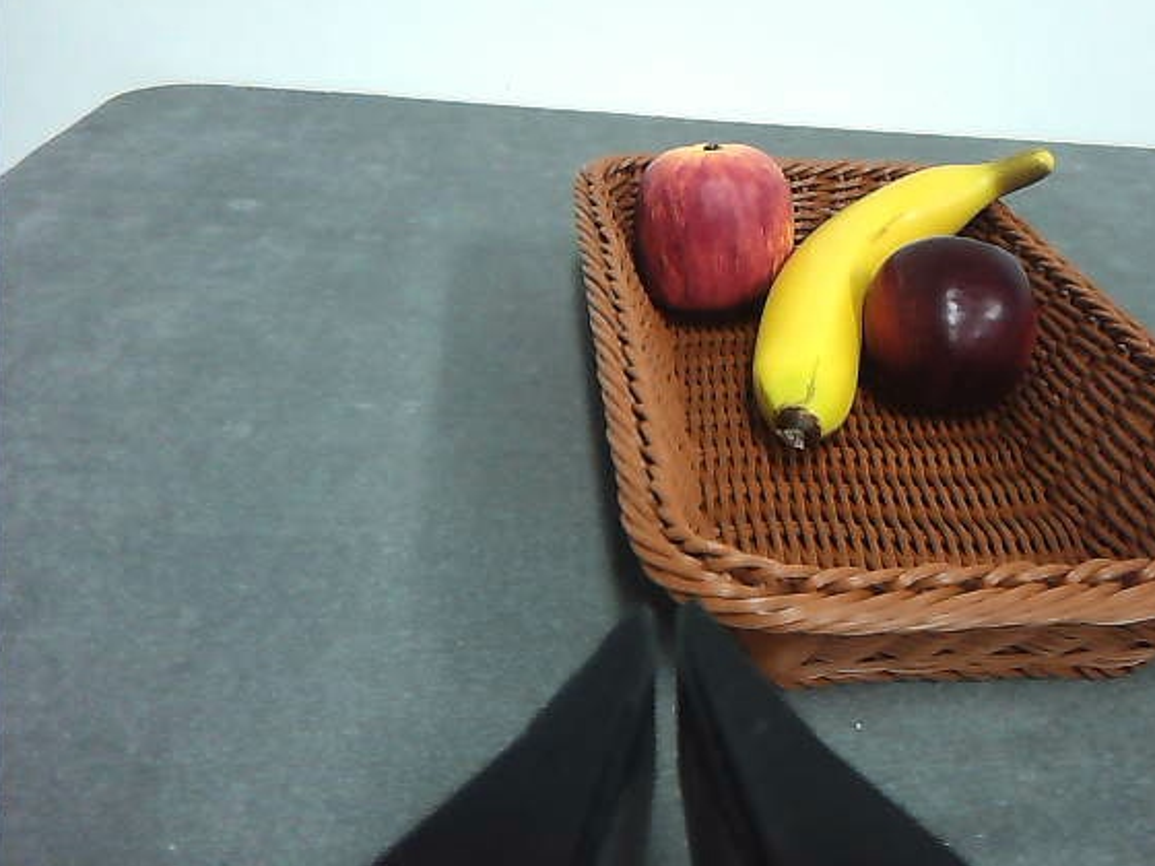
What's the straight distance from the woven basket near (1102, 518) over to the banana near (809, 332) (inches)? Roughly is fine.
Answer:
roughly 5 inches
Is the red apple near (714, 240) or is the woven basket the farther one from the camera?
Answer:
The red apple lies farther out.
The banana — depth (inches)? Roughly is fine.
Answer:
13 inches, roughly.
